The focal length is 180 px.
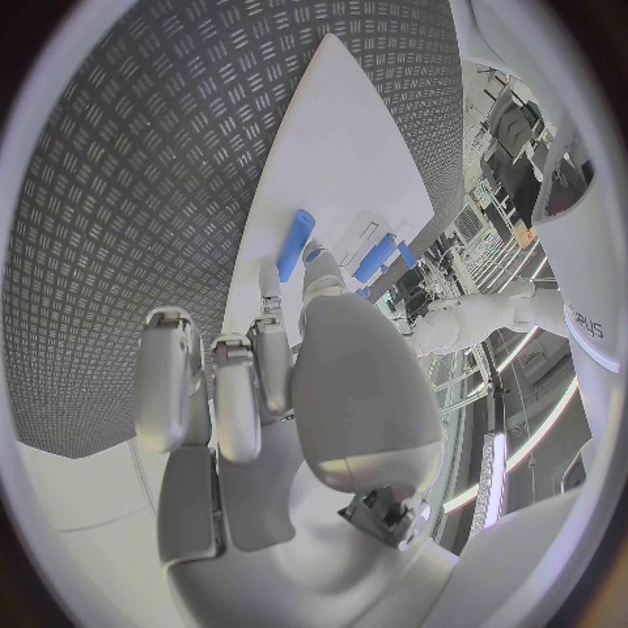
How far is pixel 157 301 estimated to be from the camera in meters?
0.10

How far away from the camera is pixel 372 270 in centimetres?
22.1

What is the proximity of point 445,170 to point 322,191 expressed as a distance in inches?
9.39

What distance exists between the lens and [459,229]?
166.4 cm

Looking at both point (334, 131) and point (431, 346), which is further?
point (431, 346)

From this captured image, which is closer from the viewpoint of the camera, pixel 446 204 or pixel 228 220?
pixel 228 220

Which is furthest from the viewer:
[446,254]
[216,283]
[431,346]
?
[446,254]

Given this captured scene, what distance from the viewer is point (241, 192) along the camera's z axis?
3.46 inches

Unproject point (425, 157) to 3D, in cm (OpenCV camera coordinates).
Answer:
(13.5, -14.3, 14.5)

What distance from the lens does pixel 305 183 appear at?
0.10 metres

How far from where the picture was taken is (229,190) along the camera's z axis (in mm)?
82

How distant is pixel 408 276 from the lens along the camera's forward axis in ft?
5.56

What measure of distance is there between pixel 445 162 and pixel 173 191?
31.0 centimetres

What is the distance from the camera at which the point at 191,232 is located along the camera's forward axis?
8.6 cm

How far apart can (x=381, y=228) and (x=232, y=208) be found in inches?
6.53

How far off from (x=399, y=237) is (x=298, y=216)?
0.763 ft

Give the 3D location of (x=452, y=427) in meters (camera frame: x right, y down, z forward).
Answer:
(1.972, 1.261, 1.747)

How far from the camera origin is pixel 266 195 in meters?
0.10

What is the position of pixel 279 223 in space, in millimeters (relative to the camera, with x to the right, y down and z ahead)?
(-21, -51, 117)

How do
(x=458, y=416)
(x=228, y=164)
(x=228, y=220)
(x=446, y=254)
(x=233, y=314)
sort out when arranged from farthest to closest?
(x=458, y=416), (x=446, y=254), (x=233, y=314), (x=228, y=220), (x=228, y=164)

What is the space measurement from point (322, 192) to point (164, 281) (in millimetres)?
122

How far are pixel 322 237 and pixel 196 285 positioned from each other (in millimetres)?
112

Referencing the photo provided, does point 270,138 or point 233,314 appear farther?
point 233,314
